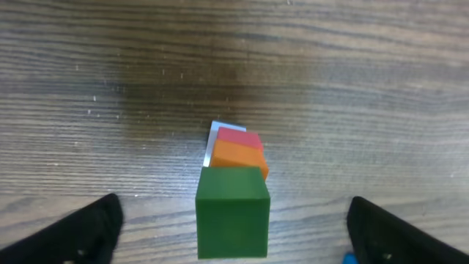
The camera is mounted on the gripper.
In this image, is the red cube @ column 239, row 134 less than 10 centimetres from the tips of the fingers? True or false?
True.
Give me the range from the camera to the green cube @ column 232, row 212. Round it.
The camera is 9 centimetres from the green cube @ column 232, row 212.
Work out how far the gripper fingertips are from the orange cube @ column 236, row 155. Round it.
The gap is 3 centimetres.
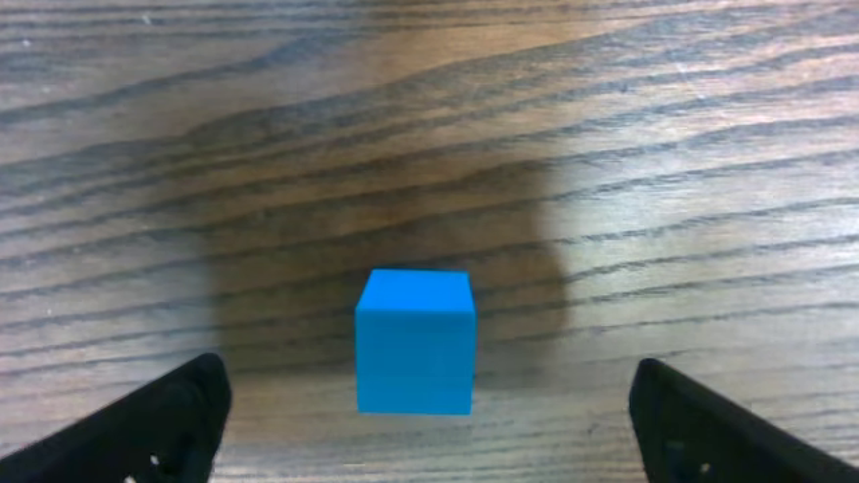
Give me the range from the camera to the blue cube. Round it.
The camera is 9 centimetres from the blue cube.
